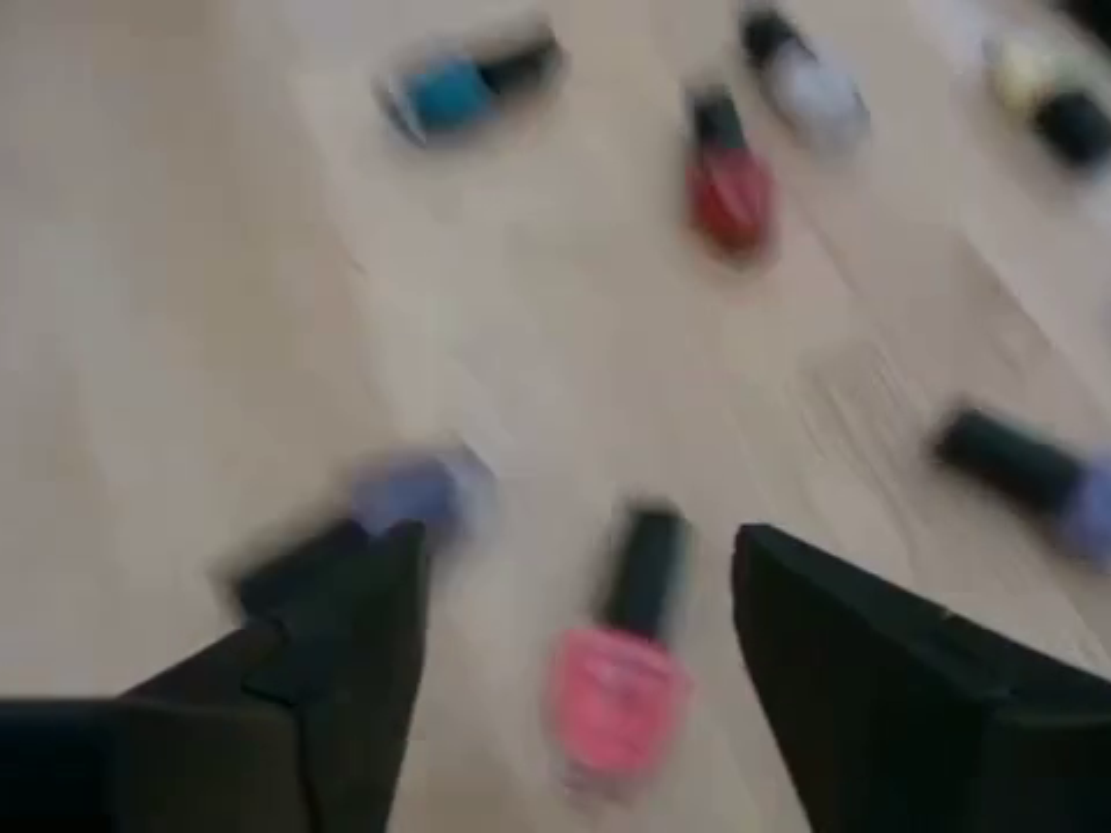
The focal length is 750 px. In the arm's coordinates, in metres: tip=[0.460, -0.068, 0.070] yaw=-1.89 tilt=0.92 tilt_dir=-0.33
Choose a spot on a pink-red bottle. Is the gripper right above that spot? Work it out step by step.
Pink-red bottle: at (614, 672)
Spot straight below the gripper: (550, 661)
Offset right in the image ≈ 0.011 m
Offset up in the image ≈ -0.005 m
Image right, in the arm's axes = (cos(yaw), sin(yaw)) = (cos(-1.89), sin(-1.89)) = (-0.314, -0.949)
Image up, in the arm's axes = (-sin(yaw), cos(yaw)) = (0.949, -0.314)
Move = offset right × image right + offset up × image up = 0.011 × (-0.314, -0.949) + (-0.005) × (0.949, -0.314) = (-0.008, -0.009) m
New position = tip + move = (0.460, -0.068) + (-0.008, -0.009) = (0.452, -0.077) m
Distance to move = √((-0.008)² + (-0.009)²) = 0.012 m
Lined up (within 0.02 m)? 0.012 < 0.02, so yes
